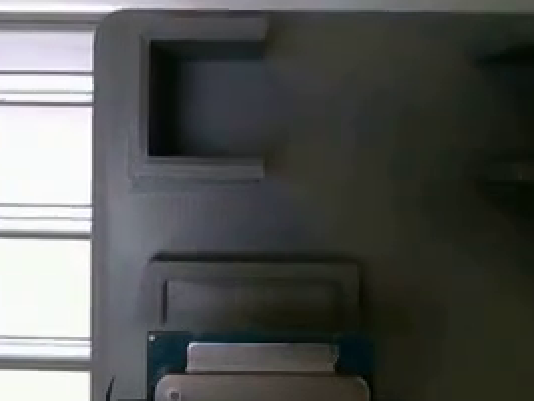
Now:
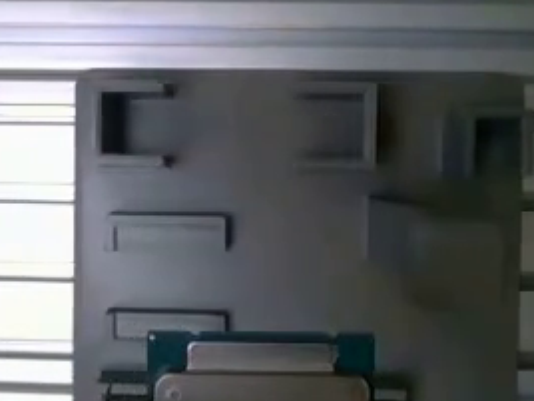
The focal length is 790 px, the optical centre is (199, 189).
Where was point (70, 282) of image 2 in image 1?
[84, 371]
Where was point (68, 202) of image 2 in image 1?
[80, 237]
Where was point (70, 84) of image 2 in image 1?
[85, 37]
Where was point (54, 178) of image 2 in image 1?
[57, 197]
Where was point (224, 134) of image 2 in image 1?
[348, 122]
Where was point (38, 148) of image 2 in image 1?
[29, 146]
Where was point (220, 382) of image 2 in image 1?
moved
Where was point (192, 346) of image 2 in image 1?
moved
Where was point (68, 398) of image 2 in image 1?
out of view
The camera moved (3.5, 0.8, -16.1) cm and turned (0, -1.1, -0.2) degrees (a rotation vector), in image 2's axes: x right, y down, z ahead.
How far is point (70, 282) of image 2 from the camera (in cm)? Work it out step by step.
Same point in image 1: (84, 371)
Lens distortion: small
With the camera's turn undone = (84, 371) rotated by (0, 1.1, 0.2) degrees = (99, 370)
Parallax in y = 370 - 282 = 88 px
Pixels from centre = 370 - 189 = 181 px
Depth = (focal length * move down - pixels from centre * move ahead) / parallax = (790 * 0.8 - 181 * (-16.1)) / 88 = (632 - (-2914.1)) / 88 = 3546.1 / 88 = 40.3 cm
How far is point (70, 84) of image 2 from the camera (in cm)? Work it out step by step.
Same point in image 1: (85, 37)
Lens distortion: small
With the camera's turn undone = (85, 37) rotated by (0, 1.1, 0.2) degrees = (101, 37)
Parallax in y = 37 - 84 = -47 px
Pixels from centre = 37 - 189 = -152 px
Depth = (focal length * move down - pixels from centre * move ahead) / parallax = (790 * 0.8 - (-152) * (-16.1)) / (-47) = (632 - 2447.2) / (-47) = -1815.2 / (-47) = 38.6 cm
